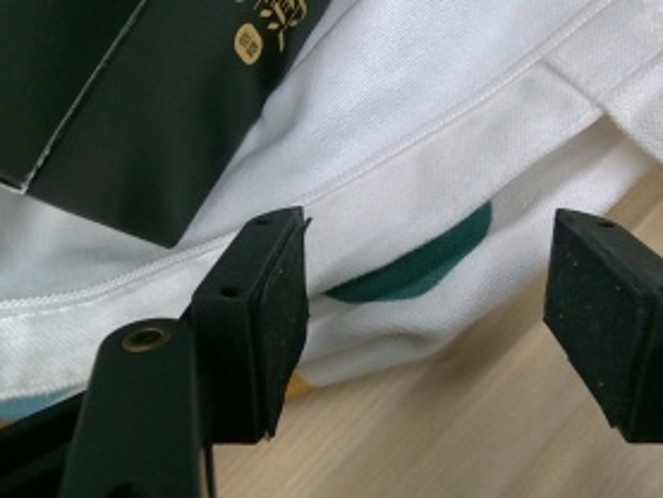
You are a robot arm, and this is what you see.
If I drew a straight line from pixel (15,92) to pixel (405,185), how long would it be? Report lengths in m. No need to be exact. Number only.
0.08
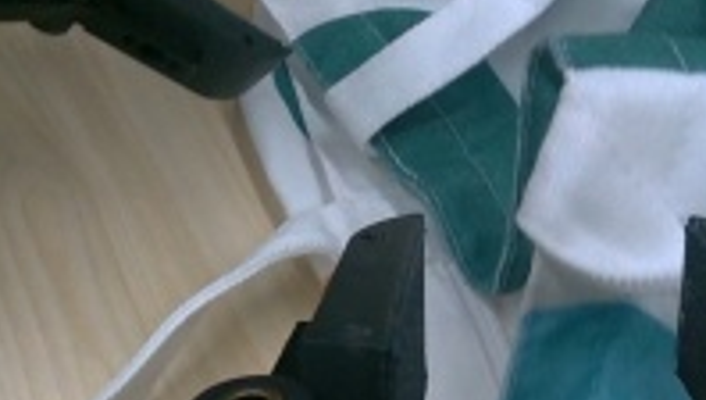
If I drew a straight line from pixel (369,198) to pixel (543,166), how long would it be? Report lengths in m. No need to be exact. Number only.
0.09
